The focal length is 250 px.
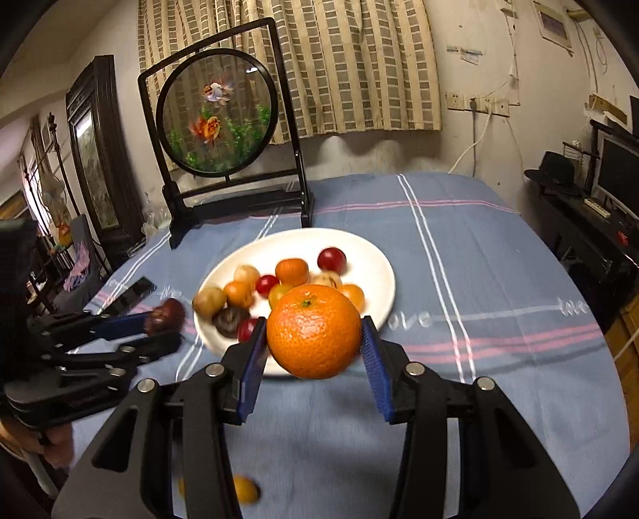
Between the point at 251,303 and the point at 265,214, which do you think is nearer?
the point at 251,303

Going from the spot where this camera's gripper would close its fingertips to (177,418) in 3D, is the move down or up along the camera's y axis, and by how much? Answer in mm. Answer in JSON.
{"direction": "down", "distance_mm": 17}

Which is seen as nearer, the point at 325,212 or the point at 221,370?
the point at 221,370

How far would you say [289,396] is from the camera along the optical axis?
0.683 ft

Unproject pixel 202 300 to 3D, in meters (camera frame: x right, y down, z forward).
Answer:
(-0.133, 0.047, 0.263)

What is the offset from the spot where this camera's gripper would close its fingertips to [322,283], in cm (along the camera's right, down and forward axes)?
(0.6, -1.0, 15.6)

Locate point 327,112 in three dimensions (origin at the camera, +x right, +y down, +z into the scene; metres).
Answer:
(0.047, -0.643, 0.930)

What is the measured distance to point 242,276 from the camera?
0.321 m

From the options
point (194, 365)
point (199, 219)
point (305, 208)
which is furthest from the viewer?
point (199, 219)

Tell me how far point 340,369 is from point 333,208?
44.3 cm

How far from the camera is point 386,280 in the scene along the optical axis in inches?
11.05

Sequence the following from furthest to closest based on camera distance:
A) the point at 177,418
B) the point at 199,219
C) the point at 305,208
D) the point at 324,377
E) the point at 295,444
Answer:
1. the point at 199,219
2. the point at 305,208
3. the point at 295,444
4. the point at 324,377
5. the point at 177,418

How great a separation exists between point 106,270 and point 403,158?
8.008 ft

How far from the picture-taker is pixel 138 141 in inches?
44.36

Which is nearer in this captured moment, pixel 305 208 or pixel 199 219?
pixel 305 208

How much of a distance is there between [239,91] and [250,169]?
78.6cm

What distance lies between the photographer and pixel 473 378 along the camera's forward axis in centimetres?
17.6

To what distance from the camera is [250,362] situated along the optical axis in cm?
8.4

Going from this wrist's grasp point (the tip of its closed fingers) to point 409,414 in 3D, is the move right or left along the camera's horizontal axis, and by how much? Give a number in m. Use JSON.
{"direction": "right", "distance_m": 0.028}

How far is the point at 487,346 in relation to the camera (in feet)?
0.637

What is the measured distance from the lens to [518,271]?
25.8cm

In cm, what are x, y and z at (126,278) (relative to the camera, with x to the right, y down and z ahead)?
(-42.6, 4.1, 43.1)

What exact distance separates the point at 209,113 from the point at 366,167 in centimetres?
80.7

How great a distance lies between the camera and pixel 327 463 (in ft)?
0.488

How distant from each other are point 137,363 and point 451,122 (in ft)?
4.031

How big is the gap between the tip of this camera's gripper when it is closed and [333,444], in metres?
0.122

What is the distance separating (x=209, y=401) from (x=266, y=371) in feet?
0.497
